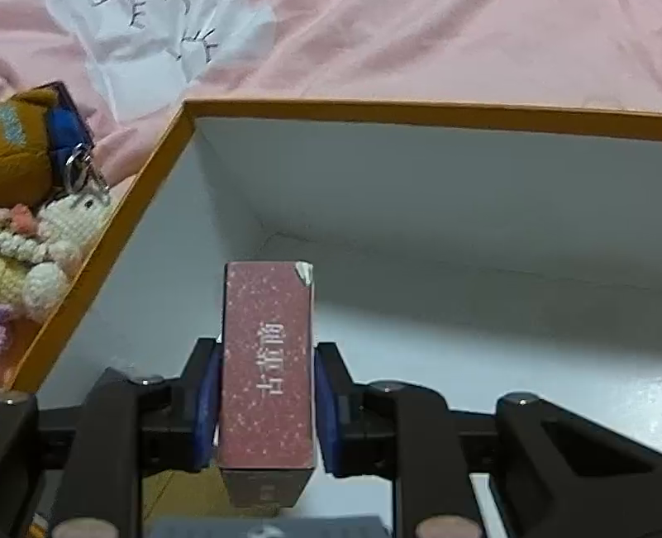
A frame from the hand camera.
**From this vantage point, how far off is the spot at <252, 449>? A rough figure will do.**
Approximately 12 cm.

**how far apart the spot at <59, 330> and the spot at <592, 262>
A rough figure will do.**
Close to 25 cm.

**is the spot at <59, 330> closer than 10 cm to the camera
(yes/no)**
no

